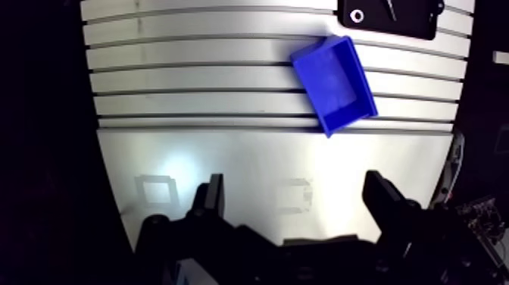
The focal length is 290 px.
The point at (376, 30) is 1.6 cm above the table.
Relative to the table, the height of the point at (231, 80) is 0.0 cm.
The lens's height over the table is 51.8 cm.
